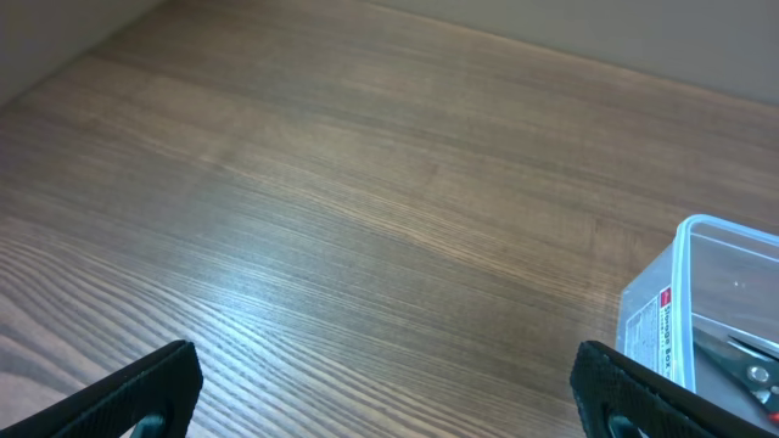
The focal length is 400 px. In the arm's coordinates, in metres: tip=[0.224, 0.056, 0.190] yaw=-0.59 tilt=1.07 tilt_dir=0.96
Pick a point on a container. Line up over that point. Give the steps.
Container: at (707, 286)
Spot straight below the gripper: below the picture
Error right in the picture ≈ 0.269 m
Error up in the picture ≈ 0.115 m
Picture right, in the arm's axes = (cos(yaw), sin(yaw)) = (cos(-0.59), sin(-0.59)) = (0.831, -0.556)
Picture up, in the arm's axes = (-sin(yaw), cos(yaw)) = (0.556, 0.831)
Move = error right · picture right + error up · picture up = 0.269 · (0.831, -0.556) + 0.115 · (0.556, 0.831) = (0.287, -0.054) m
Target = tip + move = (0.224, 0.056) + (0.287, -0.054) = (0.511, 0.002) m
Distance to move = √(0.287² + (-0.054)²) = 0.292 m
Lined up already (within 0.02 m)? 0.292 ≥ 0.02, so no
